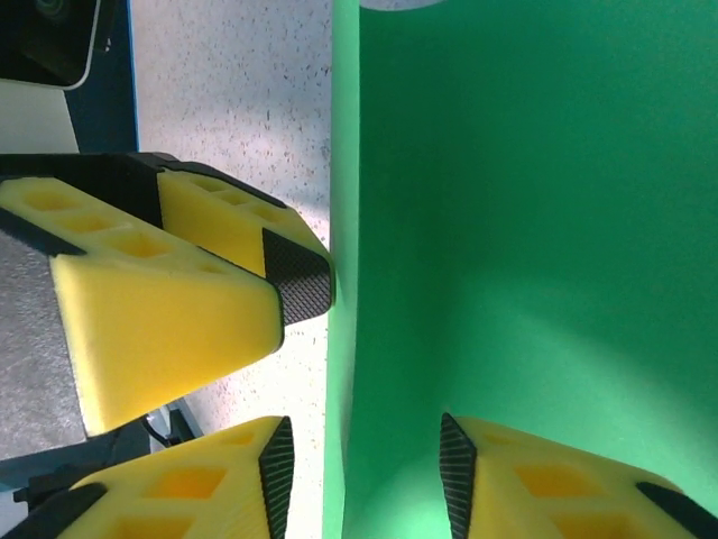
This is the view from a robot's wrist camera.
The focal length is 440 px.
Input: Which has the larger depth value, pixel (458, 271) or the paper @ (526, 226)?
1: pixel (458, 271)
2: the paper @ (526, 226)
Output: 1
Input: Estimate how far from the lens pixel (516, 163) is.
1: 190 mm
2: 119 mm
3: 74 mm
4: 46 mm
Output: 2
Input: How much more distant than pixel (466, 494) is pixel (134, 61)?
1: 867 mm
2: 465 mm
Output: 2
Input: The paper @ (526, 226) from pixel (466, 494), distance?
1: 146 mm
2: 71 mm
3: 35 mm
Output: 2
